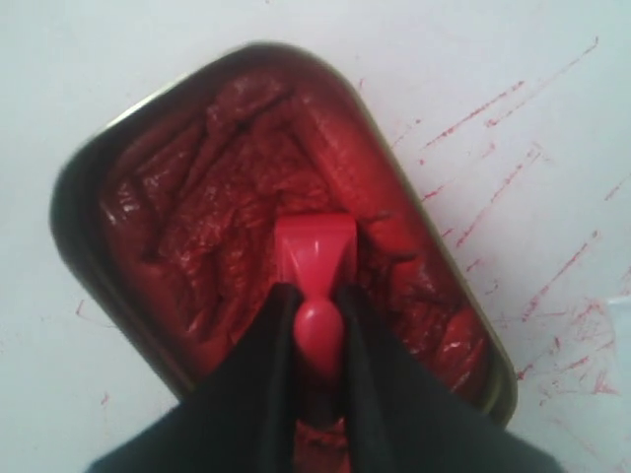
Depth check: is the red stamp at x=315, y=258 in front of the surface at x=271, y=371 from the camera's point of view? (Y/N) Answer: N
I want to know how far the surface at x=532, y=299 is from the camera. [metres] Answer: approximately 0.163 metres
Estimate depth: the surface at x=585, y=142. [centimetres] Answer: approximately 15.2 centimetres
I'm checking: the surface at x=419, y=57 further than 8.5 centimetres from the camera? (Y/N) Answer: Y
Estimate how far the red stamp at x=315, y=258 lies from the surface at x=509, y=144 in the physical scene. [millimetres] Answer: approximately 80 millimetres
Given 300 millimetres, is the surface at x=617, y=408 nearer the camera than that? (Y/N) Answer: Y
